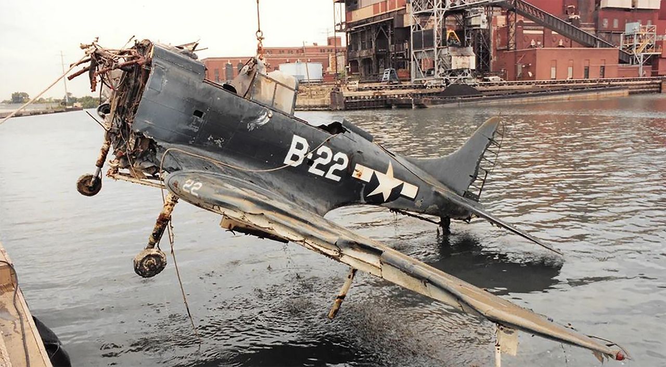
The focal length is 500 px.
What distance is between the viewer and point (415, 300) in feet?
33.2

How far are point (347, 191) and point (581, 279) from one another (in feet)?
18.4

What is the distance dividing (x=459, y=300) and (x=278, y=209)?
302 cm

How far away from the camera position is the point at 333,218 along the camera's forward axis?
55.3 feet

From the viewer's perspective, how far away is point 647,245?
1286 centimetres

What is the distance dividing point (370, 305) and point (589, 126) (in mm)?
35719

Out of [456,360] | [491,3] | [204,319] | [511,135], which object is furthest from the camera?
[491,3]

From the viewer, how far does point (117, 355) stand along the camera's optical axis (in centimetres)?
830

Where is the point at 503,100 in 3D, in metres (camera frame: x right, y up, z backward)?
(23.97, 11.67, -70.00)

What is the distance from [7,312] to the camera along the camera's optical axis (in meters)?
6.85

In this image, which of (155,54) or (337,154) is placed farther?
(337,154)

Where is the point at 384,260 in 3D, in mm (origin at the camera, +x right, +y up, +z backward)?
(709, -1047, -6832)

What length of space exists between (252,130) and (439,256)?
238 inches

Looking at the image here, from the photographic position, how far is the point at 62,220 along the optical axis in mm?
17688

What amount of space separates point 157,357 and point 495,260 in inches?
316

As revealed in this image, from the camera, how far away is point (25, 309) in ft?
22.7

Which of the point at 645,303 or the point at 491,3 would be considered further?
the point at 491,3

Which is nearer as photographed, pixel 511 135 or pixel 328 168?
pixel 328 168

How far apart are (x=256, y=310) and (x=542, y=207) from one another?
36.6 ft

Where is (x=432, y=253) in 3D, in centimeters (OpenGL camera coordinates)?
(256, -179, -1282)

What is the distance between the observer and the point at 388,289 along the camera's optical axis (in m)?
10.7

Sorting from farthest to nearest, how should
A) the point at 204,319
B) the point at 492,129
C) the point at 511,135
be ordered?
the point at 511,135 → the point at 492,129 → the point at 204,319

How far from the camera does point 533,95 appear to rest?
2815 inches
